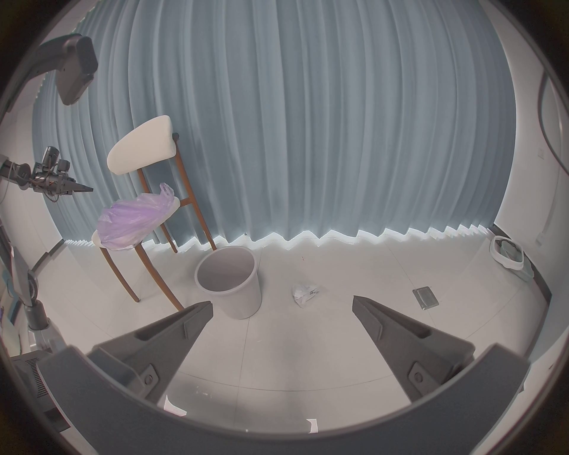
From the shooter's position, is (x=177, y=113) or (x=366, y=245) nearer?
(x=177, y=113)

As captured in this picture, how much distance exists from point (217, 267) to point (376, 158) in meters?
0.927

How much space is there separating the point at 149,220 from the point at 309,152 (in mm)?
752

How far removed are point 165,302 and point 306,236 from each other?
3.031 ft

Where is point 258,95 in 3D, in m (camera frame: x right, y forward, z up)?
(-0.114, 0.571, 0.613)

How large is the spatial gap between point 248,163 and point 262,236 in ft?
1.493

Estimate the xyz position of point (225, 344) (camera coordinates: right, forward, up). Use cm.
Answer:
(-21.6, 46.9, -43.7)

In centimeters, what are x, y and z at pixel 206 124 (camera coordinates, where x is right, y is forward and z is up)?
(-36.7, 60.0, 49.3)

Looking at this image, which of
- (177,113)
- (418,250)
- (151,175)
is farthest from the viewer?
(418,250)

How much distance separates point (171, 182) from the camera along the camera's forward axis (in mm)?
796

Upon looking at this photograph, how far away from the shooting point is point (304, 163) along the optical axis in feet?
2.574

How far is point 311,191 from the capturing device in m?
0.868

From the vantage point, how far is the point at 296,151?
28.06 inches

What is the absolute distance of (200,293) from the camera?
67.5cm

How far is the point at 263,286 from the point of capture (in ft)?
2.318

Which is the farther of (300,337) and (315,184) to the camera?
(315,184)

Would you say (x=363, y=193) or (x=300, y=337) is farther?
(x=363, y=193)

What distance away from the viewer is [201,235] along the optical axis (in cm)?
95.6

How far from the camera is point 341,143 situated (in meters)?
0.696

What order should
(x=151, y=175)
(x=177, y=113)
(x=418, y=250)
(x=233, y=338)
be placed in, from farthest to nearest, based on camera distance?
(x=418, y=250)
(x=151, y=175)
(x=177, y=113)
(x=233, y=338)

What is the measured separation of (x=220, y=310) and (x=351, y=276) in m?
0.643

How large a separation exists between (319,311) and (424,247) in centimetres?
88.7

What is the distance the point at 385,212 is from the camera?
0.838 meters
